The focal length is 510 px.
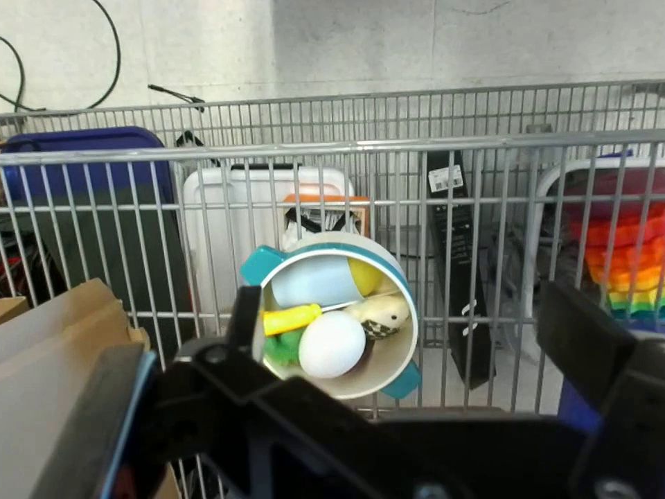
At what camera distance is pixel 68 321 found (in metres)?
0.419

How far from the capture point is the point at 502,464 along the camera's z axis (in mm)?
86

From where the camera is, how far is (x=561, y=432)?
94 millimetres

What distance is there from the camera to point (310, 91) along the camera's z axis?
3.503 ft

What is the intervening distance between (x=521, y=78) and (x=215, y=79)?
62.6 cm

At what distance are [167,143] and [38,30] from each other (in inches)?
14.69

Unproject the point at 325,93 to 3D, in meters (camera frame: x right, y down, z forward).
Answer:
(-0.015, -0.326, 1.064)

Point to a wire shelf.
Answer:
[395,146]

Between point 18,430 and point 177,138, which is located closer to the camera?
point 18,430

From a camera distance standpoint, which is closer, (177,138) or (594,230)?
(594,230)

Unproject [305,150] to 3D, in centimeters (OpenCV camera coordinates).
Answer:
(-2.2, -7.8, 39.9)

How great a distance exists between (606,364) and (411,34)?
3.269ft

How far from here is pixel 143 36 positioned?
1.080 m

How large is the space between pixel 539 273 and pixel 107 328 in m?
0.719

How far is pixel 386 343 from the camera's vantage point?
1.326 feet

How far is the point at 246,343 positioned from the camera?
0.404ft

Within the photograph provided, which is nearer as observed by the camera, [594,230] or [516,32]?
[594,230]

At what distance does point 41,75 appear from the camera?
3.719 ft
